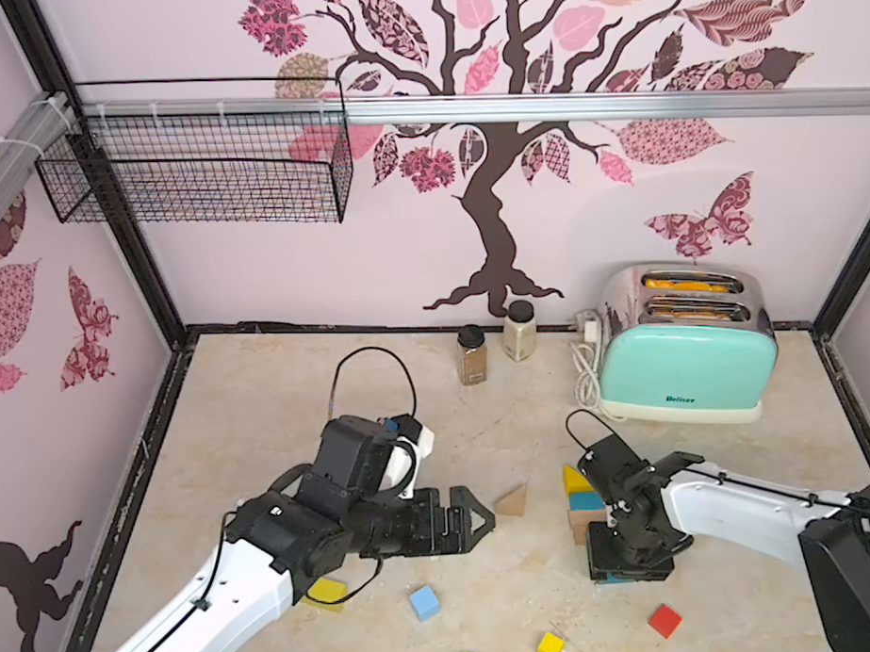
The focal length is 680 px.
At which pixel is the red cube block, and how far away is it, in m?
(664, 619), 0.892 m
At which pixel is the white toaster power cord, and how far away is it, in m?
(589, 326), 1.092 m
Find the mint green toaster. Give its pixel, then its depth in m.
(682, 344), 0.992 m
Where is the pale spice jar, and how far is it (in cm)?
(519, 330), 113.6 cm
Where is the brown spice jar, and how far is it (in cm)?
(474, 360), 112.8 cm
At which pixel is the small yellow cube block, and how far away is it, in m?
(551, 647), 0.859 m
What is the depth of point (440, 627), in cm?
89.4
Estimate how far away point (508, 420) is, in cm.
111.1
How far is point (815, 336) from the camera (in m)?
1.262
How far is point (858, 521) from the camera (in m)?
0.538
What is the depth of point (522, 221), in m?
1.127
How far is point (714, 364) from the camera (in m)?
1.018
